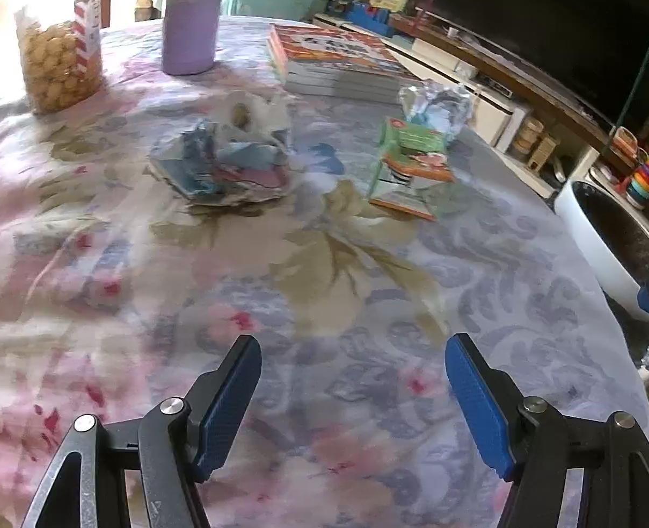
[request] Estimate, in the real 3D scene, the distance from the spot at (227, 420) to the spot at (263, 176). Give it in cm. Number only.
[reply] 13.8
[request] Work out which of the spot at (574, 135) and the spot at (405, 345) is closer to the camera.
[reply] spot at (405, 345)
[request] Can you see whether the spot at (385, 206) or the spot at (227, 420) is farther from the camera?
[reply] spot at (385, 206)
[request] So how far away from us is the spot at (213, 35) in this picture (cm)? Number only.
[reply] 29.0
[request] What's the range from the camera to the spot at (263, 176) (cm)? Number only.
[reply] 18.5
